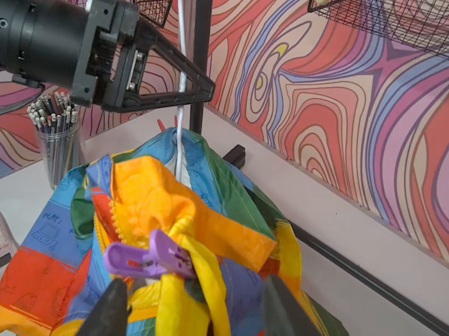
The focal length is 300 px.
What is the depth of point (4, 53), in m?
0.196
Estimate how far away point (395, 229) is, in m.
0.637
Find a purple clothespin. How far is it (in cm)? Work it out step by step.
Position in the image: (153, 267)
Endpoints: (103, 254), (188, 253)
Span in pixels = sqrt((188 - 103)^2 + (254 - 253)^2) = 85 px
Real span ≈ 3.7 cm
Depth = focal length * real span / span in pixels = 300 * 3.7 / 85 = 13.1 cm
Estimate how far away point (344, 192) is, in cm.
70.5
